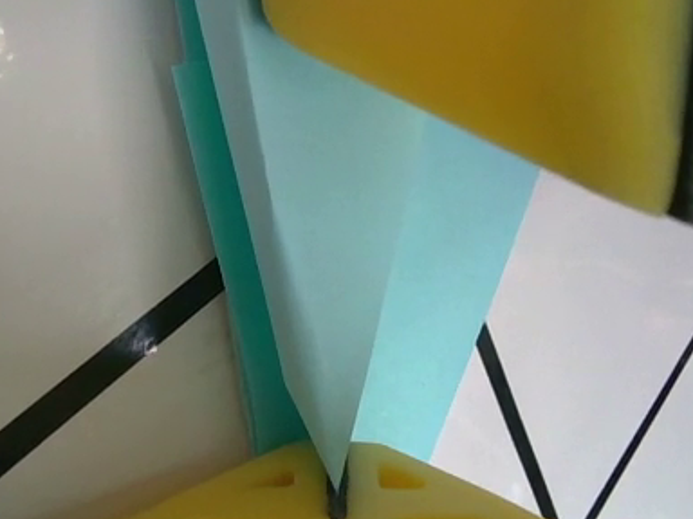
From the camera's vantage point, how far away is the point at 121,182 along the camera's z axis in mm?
75

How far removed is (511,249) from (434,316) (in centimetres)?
2.3

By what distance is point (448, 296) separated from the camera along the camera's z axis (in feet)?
0.371

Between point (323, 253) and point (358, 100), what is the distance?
19 millimetres

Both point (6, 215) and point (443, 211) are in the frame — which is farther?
point (443, 211)

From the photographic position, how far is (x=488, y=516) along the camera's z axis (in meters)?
0.073

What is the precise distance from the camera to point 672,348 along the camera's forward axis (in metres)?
0.176

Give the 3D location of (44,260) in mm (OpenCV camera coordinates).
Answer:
(-30, 0, 70)

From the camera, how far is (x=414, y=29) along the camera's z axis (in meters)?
0.052

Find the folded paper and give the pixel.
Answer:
(349, 233)

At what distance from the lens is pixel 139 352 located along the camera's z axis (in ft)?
0.257

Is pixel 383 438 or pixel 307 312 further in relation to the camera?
pixel 383 438

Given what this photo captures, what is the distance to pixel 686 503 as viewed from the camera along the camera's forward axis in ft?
0.633

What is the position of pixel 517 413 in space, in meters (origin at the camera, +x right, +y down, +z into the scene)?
(0.031, 0.028, 0.132)

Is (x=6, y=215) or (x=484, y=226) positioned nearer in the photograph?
(x=6, y=215)

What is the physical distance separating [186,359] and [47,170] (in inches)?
1.06

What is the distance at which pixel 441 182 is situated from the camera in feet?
0.358

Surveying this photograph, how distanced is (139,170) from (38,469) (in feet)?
0.106
